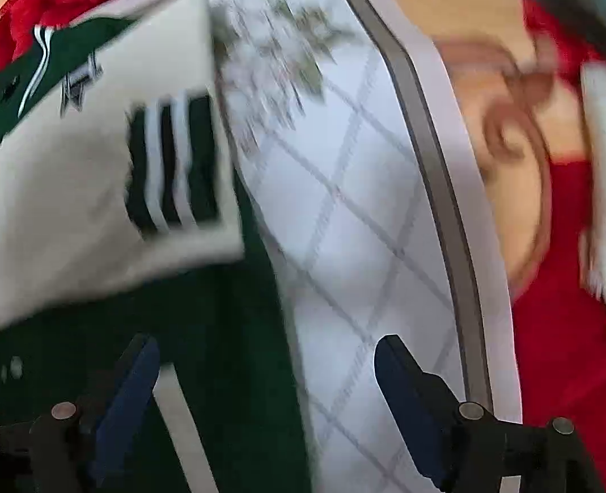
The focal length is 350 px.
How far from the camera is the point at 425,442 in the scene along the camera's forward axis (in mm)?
73

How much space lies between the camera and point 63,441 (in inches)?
2.08

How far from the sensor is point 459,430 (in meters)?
0.068

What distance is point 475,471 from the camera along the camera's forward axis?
5.4cm

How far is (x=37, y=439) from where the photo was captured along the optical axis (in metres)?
0.050
